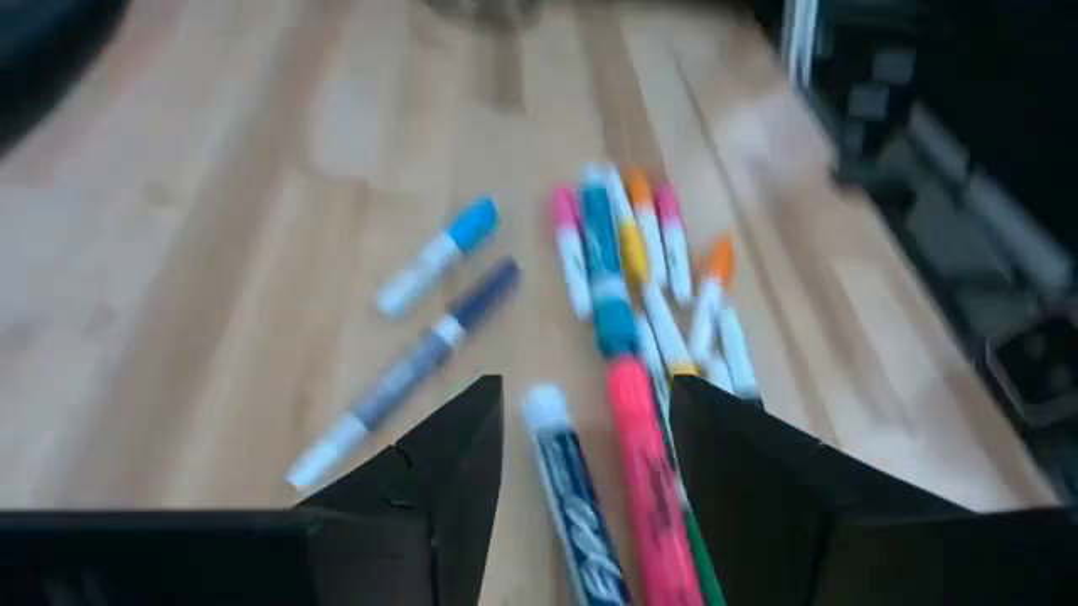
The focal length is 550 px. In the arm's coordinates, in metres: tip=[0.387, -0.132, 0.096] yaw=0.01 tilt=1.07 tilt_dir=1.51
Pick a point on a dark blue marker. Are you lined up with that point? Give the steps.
Dark blue marker: at (570, 495)
Spot straight below the gripper: (536, 563)
Error right in the picture ≈ 0.009 m
Error up in the picture ≈ 0.018 m
Picture right, in the arm's axes = (cos(yaw), sin(yaw)) = (cos(0.01), sin(0.01)) = (1.000, 0.010)
Picture up, in the arm's axes = (-sin(yaw), cos(yaw)) = (-0.010, 1.000)
Move = error right * picture right + error up * picture up = 0.009 * (1.000, 0.010) + 0.018 * (-0.010, 1.000) = (0.009, 0.018) m
Target = tip + move = (0.387, -0.132) + (0.009, 0.018) = (0.396, -0.114) m
Length of the move = sqrt(0.009^2 + 0.018^2) = 0.02012 m
Lined up (within 0.02 m)? 0.02012 >= 0.02, so no
